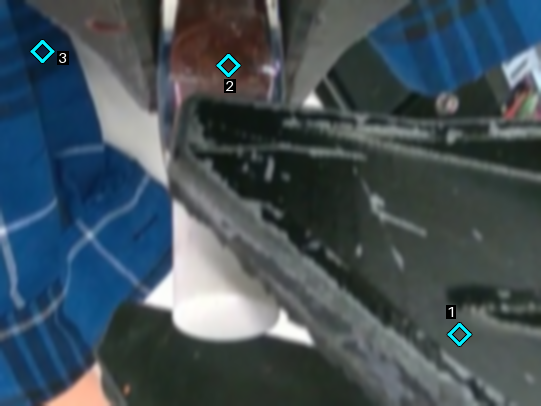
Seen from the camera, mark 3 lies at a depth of 30.2 centimetres.
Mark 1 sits 7.1 centimetres from the camera.
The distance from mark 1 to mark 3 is 27.1 centimetres.
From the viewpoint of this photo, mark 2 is 10.7 centimetres away.
